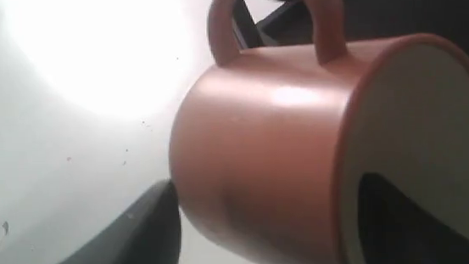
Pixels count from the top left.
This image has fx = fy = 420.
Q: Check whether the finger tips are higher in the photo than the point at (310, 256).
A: Yes.
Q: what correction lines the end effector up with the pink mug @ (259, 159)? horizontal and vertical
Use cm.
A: 0.1 cm to the left and 1.8 cm up, roughly.
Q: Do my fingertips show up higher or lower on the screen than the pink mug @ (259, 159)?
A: In the 2D image, the fingertips appear lower than the pink mug @ (259, 159).
